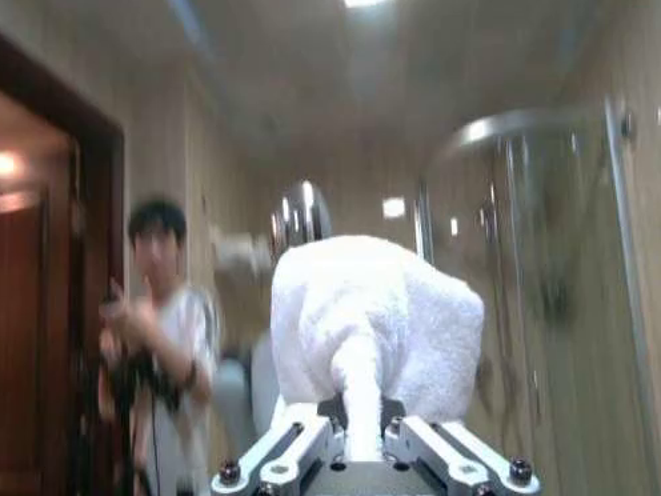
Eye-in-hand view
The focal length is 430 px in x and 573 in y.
[request] Can you tell if the spot at pixel <413, 39> is more than 3.1 meters away from the camera? Write 1 for yes and 0 for no.
[reply] 0
[request] Which is the closer of the two, the spot at pixel <83, 38> or the spot at pixel <335, 148>? Use a full sentence.
[reply] Looking at the spot at pixel <83, 38> and the spot at pixel <335, 148>, the camera sits closer to the spot at pixel <83, 38>.
[request] Find the distance between the spot at pixel <7, 235> and the spot at pixel <215, 12>. Use a full sentence.
[reply] The vector from the spot at pixel <7, 235> to the spot at pixel <215, 12> has a length of 1.11 meters.
[request] Estimate depth: the spot at pixel <7, 235>. Use a full sentence.
[reply] From the viewpoint of this photo, the spot at pixel <7, 235> is 1.80 meters away.
[request] How far does the camera sit from the spot at pixel <209, 118>? Use a full sentence.
[reply] The photo places the spot at pixel <209, 118> at a depth of 2.06 meters.
[request] Could you tell me how far apart the spot at pixel <209, 118> and the spot at pixel <335, 148> really are? Use a full sentence.
[reply] Going straight from the spot at pixel <209, 118> to the spot at pixel <335, 148> covers 0.74 meters.
[request] How far does the spot at pixel <196, 164> lie from the point of view of this shot? Use a full sentence.
[reply] The range from the camera to the spot at pixel <196, 164> is 1.91 meters.
[request] Give me the direct distance from the spot at pixel <83, 38> to the spot at pixel <413, 39>. Use a full sentence.
[reply] The distance separating the spot at pixel <83, 38> and the spot at pixel <413, 39> is roughly 1.33 meters.
